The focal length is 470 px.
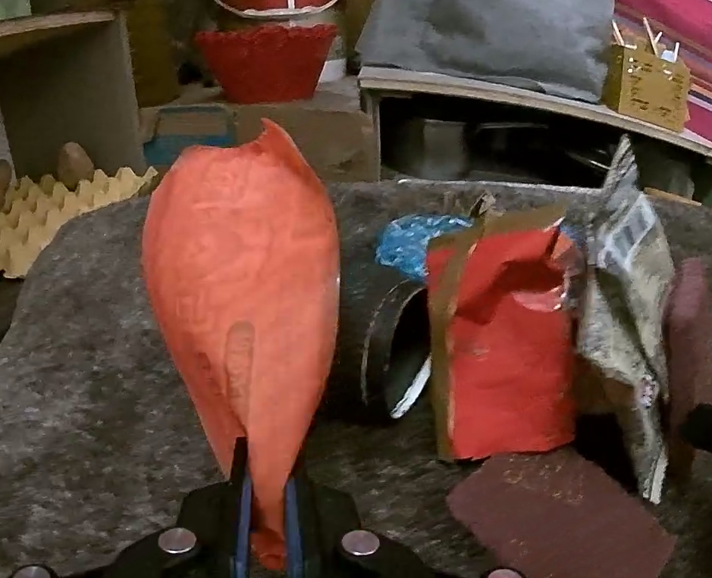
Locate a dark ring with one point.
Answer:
(385, 363)

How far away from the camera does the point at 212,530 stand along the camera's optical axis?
7.3 centimetres

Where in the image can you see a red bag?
(499, 355)

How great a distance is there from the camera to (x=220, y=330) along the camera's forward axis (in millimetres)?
101

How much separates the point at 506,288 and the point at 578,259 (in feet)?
0.089

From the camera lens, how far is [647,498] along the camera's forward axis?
157 mm

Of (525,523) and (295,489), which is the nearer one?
(295,489)

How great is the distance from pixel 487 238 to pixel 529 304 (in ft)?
0.087

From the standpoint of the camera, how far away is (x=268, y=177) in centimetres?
11.5

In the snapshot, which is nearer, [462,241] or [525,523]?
[525,523]

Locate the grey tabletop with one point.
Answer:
[86,385]

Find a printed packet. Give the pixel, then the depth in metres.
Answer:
[624,310], 0.145 metres

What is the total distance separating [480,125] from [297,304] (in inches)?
34.14

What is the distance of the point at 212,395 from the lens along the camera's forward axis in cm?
10.3

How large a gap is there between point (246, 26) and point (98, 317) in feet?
2.485

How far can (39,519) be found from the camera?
129 mm

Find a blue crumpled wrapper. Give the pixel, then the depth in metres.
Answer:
(408, 238), 0.264 metres

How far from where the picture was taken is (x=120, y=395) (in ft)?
0.621

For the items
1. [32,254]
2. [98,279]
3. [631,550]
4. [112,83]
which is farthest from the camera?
[112,83]

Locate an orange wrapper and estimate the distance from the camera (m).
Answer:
(241, 302), 0.103 m

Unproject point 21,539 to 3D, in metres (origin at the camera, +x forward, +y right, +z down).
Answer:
(0.120, -0.119, 0.091)

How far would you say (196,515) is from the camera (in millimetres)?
77

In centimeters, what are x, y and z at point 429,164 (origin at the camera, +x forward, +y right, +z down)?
(86.1, 14.3, -23.4)
